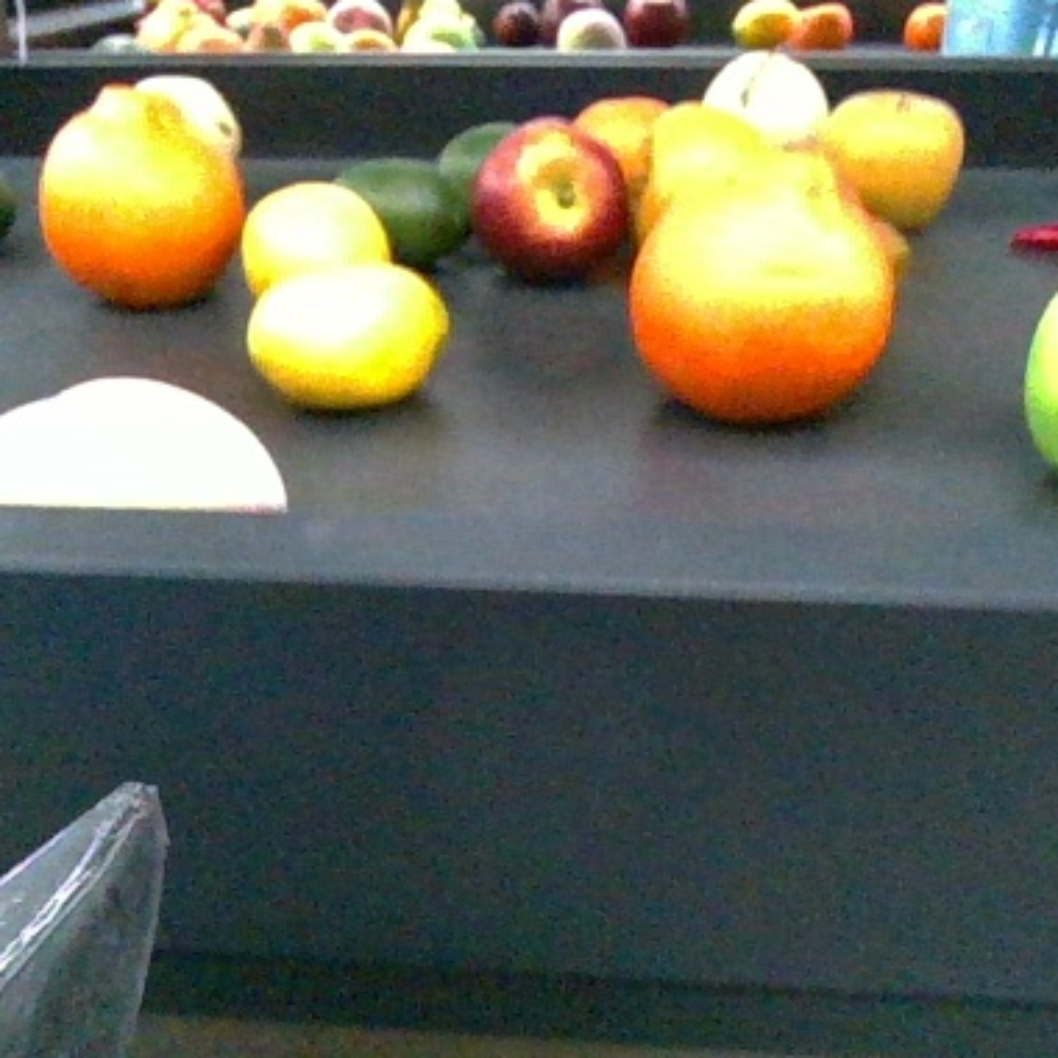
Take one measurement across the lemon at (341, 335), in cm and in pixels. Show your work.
Physical size ≈ 7.7 cm
Edge pixels: (249, 335), (446, 335)
Size in the image = 446 - 249 = 197 px
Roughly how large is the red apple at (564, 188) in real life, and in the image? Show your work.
Physical size ≈ 7.7 cm
Edge pixels: (495, 258), (605, 148)
Size in the image = √((605 - 495)² + (258 - 148)²) = 156 px
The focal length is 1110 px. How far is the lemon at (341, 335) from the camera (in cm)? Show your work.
Distance from the camera = focal length × physical size / size in the image = 1110 × 7.7 / 197 = 43.4 cm
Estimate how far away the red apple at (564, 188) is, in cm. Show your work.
Distance from the camera = focal length × physical size / size in the image = 1110 × 7.7 / 156 = 54.8 cm
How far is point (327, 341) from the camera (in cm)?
41.3
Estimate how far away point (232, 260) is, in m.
0.60
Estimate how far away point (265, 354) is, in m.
0.42
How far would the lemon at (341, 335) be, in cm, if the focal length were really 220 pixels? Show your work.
Distance from the camera = focal length × physical size / size in the image = 220 × 7.7 / 197 = 8.6 cm
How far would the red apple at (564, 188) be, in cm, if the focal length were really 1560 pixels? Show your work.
Distance from the camera = focal length × physical size / size in the image = 1560 × 7.7 / 156 = 77.0 cm
